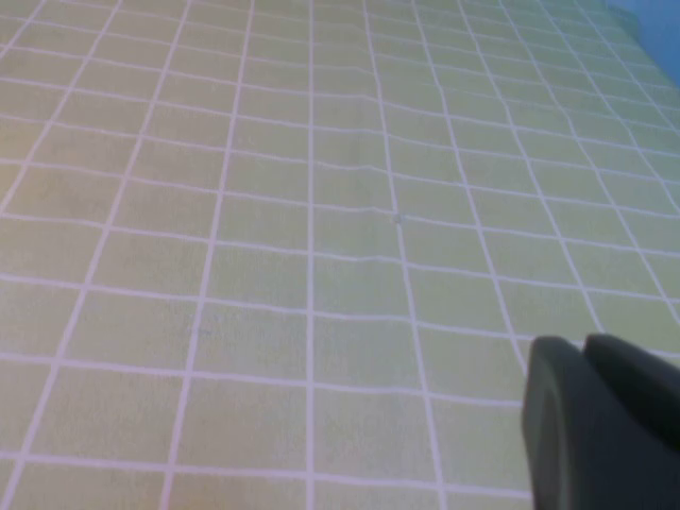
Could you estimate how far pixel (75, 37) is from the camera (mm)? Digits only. 453
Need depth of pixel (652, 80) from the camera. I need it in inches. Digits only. 25
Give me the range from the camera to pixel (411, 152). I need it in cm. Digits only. 45
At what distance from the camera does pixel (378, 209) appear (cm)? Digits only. 40
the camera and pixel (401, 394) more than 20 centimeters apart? Yep.
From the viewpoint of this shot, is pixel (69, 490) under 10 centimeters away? Nope.
